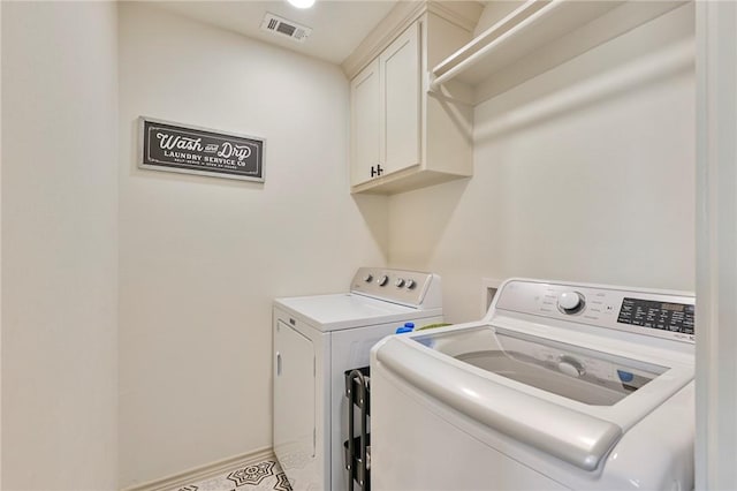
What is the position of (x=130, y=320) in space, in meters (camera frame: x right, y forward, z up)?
(-1.22, 1.61, -0.39)

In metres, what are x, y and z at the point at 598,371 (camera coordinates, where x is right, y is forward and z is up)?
(0.60, 0.82, -0.33)

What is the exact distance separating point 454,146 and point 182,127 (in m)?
1.48

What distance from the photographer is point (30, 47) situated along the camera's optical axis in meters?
0.57

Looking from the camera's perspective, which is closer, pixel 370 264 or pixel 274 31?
pixel 274 31

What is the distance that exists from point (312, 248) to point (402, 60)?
4.03 ft

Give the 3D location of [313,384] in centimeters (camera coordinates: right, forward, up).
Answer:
(-24, 135, -60)

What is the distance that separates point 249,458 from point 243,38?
98.8 inches

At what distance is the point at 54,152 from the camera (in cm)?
69

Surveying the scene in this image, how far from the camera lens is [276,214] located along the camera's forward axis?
6.50 feet

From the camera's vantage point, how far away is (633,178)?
1136mm

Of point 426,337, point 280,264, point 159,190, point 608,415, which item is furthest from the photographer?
point 280,264

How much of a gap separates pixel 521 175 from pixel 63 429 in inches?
70.5

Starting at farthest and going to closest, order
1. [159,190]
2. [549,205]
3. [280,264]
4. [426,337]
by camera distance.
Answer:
1. [280,264]
2. [159,190]
3. [549,205]
4. [426,337]

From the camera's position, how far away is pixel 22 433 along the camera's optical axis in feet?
1.68

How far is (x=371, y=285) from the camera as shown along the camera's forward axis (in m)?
2.01

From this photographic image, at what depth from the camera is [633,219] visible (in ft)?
3.72

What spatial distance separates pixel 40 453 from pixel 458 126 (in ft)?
6.15

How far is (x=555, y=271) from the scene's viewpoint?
4.48 feet

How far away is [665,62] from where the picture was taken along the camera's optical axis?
1.06 m

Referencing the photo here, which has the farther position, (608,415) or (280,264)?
(280,264)

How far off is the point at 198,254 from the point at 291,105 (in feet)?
3.60

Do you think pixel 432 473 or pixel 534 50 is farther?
pixel 534 50
